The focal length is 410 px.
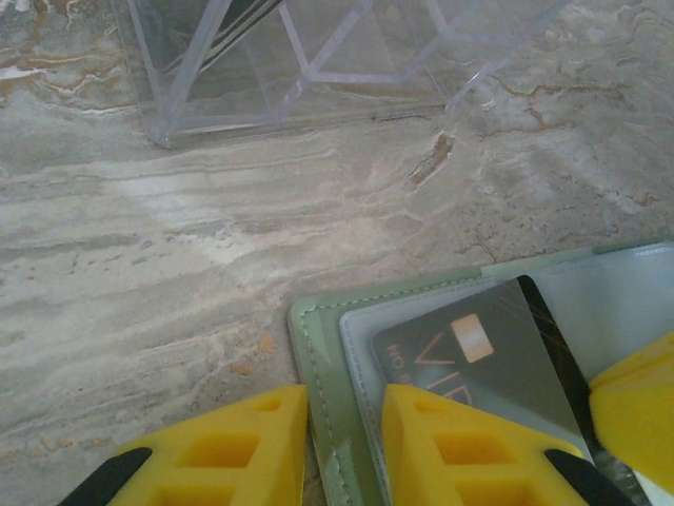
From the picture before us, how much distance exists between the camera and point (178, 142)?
0.11 m

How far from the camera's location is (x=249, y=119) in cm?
11.6

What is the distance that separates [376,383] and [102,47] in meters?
0.11

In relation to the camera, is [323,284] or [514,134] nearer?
[323,284]

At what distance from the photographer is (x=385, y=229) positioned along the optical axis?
11.8 cm

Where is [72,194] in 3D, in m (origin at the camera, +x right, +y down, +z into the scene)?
(-0.063, -0.014, 0.096)

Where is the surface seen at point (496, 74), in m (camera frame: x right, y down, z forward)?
(0.058, -0.067, 0.154)

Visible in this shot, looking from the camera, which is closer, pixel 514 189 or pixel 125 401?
pixel 125 401

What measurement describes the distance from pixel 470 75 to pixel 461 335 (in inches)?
3.82

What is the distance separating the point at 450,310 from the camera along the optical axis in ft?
0.36

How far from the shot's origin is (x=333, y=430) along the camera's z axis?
0.309 ft

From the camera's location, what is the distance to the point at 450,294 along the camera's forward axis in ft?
0.37

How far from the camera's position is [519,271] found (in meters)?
0.12

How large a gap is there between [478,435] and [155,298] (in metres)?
0.07

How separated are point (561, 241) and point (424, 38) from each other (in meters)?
0.09

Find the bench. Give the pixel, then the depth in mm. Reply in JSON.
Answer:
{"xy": [158, 244], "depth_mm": 98}

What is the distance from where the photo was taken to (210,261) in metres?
0.10

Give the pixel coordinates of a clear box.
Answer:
(316, 62)

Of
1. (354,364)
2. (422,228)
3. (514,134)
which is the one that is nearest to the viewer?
(354,364)
